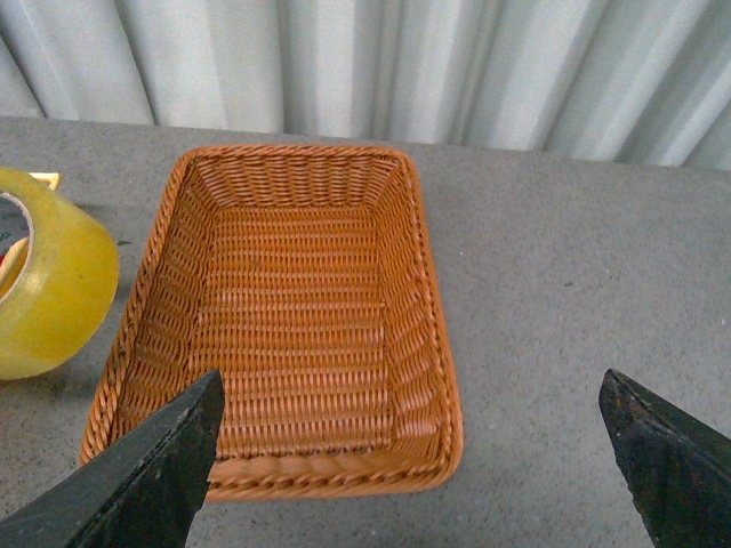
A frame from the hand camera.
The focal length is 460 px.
[request] Can you tell how far pixel (16, 386) is from the camera, in mm? Reply in plain English.
[reply] Approximately 364 millimeters.
[request] distance camera pixel (313, 296)
[mm] Reply in plain English.
[reply] Roughly 424 millimeters.
[request] I need to know: is pixel (657, 109) over 500 millimeters from the camera?
[reply] Yes.
[request] how about pixel (530, 402), is it farther than 600 millimeters from the camera
[reply] No.
[request] quick check: pixel (490, 452) or pixel (683, 493) closer to cam? Reply in plain English.
[reply] Pixel (683, 493) is closer to the camera.
[request] Let me know the depth of pixel (442, 121). [mm] Reply in plain English.
[reply] 604 millimeters from the camera.
